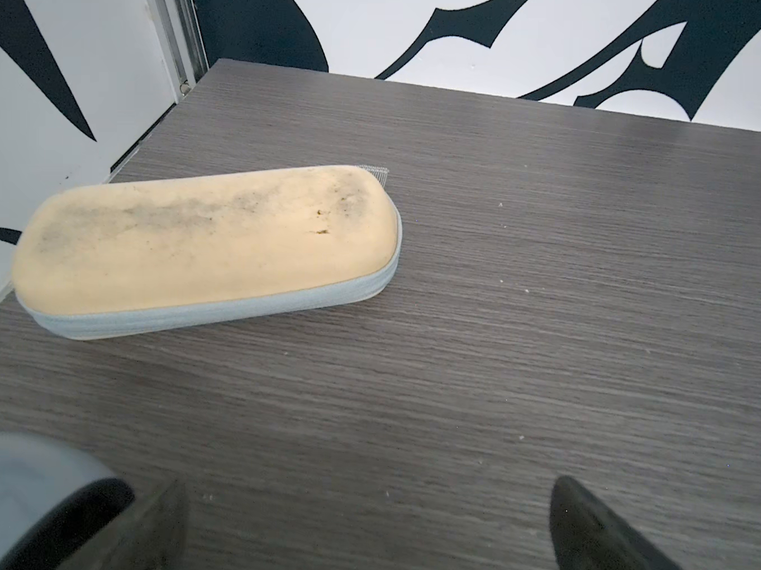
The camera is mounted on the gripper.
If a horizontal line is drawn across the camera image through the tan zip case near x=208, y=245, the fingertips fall below it.
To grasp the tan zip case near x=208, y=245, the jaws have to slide left.
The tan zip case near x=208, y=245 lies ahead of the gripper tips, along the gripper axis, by 9.8 centimeters.
